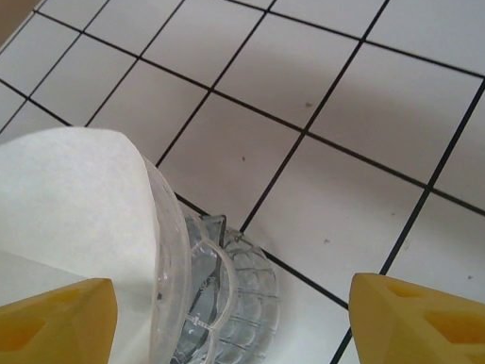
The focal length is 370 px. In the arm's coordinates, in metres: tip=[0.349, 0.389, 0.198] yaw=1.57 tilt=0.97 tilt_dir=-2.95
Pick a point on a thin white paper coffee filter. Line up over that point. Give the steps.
Thin white paper coffee filter: pixel (51, 211)
Spot straight below the gripper: (306, 330)
Gap right in the image ≈ -0.068 m
Gap up in the image ≈ 0.033 m
Image right, in the arm's axes = (cos(yaw), sin(yaw)) = (cos(1.57), sin(1.57)) = (0.001, 1.000)
Image up, in the arm's axes = (-sin(yaw), cos(yaw)) = (-1.000, 0.001)
Move = gap right · image right + gap up · image up = -0.068 · (0.001, 1.000) + 0.033 · (-1.000, 0.001) = (-0.033, -0.068) m
Goal = tip + move = (0.349, 0.389) + (-0.033, -0.068) = (0.316, 0.321) m
Length of the move = √((-0.033)² + (-0.068)²) = 0.076 m
Lined up to begin with (within 0.02 m)? 0.076 ≥ 0.02, so no
